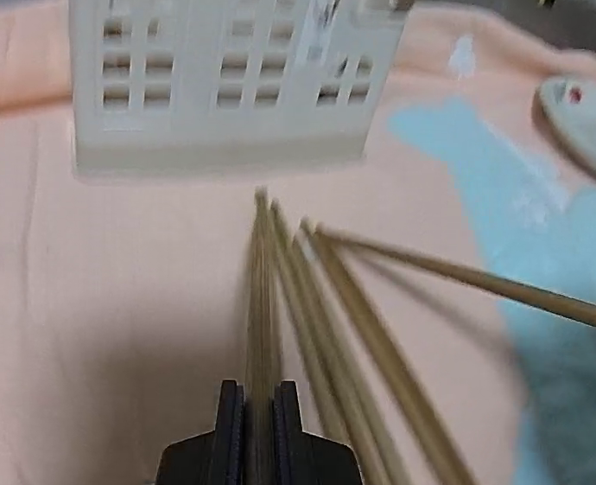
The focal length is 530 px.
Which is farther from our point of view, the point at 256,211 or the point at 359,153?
the point at 359,153

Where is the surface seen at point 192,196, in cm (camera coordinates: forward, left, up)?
(30.0, 6.0, 2.6)

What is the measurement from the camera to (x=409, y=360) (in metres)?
0.249

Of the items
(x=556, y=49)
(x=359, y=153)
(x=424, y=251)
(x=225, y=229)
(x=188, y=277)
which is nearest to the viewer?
(x=188, y=277)

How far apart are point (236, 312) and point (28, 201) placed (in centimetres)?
13.5

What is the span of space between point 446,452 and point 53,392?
17.0cm

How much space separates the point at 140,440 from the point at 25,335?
72mm

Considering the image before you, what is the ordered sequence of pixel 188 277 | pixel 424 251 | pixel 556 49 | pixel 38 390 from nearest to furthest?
pixel 38 390 → pixel 188 277 → pixel 424 251 → pixel 556 49

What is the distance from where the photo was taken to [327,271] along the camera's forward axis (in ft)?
0.918

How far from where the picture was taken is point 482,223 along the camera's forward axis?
34.3 cm

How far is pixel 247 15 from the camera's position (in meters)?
0.251

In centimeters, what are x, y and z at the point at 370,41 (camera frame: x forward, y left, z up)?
(29.3, -4.4, 11.6)

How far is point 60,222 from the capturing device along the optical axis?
263mm

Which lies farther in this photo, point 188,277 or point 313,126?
point 313,126

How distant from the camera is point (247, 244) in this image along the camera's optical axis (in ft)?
0.926

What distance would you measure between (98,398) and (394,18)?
0.834ft

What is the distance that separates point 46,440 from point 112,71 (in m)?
0.181

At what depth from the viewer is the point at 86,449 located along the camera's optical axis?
0.183 meters

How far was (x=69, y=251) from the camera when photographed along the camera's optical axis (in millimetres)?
251

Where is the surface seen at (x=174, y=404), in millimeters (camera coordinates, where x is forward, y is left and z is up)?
(206, 50, -66)

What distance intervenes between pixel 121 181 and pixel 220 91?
0.256 ft

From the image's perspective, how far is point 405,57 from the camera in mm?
460

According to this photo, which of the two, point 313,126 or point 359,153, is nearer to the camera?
point 313,126
